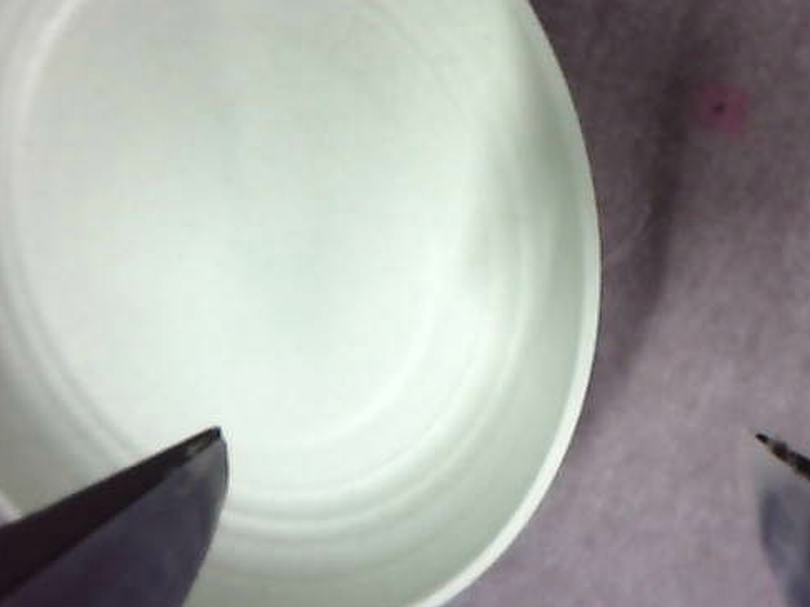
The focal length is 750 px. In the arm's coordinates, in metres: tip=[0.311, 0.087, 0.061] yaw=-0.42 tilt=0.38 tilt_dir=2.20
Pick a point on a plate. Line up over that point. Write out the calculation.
Plate: at (279, 205)
Going straight down, the gripper lands at: (563, 380)
Gap right in the image ≈ -0.077 m
Gap up in the image ≈ 0.038 m
Image right, in the arm's axes = (cos(yaw), sin(yaw)) = (cos(-0.42), sin(-0.42)) = (0.913, -0.408)
Image up, in the arm's axes = (-sin(yaw), cos(yaw)) = (0.408, 0.913)
Move = gap right × image right + gap up × image up = -0.077 × (0.913, -0.408) + 0.038 × (0.408, 0.913) = (-0.055, 0.066) m
New position = tip + move = (0.311, 0.087) + (-0.055, 0.066) = (0.256, 0.153) m
Distance to move = √((-0.055)² + 0.066²) = 0.086 m
Lined up to begin with (within 0.02 m)? 0.086 ≥ 0.02, so no
